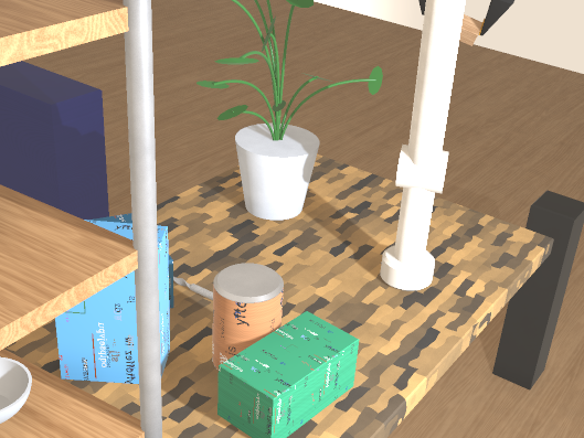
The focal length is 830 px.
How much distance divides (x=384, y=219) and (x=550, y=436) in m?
1.190

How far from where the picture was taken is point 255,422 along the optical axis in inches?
32.43

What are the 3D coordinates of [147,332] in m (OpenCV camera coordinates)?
(-0.128, 0.101, 0.756)

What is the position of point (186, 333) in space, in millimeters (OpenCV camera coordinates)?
(-123, 134, 984)

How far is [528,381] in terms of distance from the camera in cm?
229.5

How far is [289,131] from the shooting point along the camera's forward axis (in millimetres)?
1247

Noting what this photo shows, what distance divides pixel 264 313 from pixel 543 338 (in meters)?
1.536

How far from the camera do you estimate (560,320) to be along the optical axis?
8.597 ft

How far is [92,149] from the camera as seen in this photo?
2.600 m

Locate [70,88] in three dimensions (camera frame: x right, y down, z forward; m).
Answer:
(-0.649, -0.382, 2.537)

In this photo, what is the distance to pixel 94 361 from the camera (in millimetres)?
889

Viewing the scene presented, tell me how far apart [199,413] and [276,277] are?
0.162 meters

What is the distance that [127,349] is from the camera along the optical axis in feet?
2.884

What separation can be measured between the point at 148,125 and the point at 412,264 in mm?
514

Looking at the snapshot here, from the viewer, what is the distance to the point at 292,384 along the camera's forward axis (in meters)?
0.812

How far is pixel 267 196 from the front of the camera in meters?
1.210

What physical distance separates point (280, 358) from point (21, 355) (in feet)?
0.968
